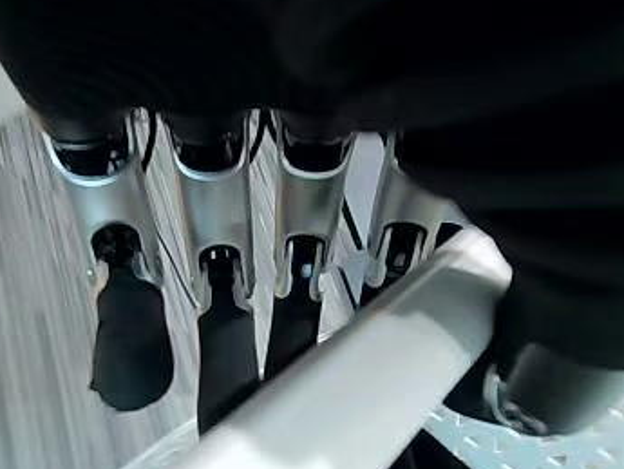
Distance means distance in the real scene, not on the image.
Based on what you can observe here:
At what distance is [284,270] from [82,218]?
0.166 ft

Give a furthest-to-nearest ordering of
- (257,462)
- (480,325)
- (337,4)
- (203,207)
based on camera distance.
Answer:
(203,207) → (480,325) → (257,462) → (337,4)

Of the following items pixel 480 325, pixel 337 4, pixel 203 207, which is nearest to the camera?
pixel 337 4

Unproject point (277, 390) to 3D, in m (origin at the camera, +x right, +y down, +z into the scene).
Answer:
(-0.006, 0.026, 0.092)

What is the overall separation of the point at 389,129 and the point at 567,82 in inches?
0.81

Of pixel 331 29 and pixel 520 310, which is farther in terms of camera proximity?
pixel 520 310

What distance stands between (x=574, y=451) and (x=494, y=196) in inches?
6.69

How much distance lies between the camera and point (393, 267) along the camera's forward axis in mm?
131

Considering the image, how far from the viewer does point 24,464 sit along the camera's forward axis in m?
0.787

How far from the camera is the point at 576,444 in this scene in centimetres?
19.9

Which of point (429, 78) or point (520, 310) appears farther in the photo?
point (520, 310)

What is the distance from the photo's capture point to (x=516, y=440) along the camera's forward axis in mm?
214

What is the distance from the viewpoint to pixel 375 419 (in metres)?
0.093

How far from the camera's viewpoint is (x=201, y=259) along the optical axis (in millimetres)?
144

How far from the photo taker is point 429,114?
6.7 centimetres

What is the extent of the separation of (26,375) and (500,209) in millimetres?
965

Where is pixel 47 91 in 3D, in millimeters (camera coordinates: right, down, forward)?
(-37, -20, 82)

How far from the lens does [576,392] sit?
0.096 meters

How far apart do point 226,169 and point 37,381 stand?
91.4 cm

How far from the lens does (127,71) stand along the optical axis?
2.99 inches

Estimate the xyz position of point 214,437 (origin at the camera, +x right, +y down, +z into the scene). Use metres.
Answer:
(-0.015, 0.032, 0.084)

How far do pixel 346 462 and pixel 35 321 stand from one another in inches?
39.39

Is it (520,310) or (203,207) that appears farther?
(203,207)
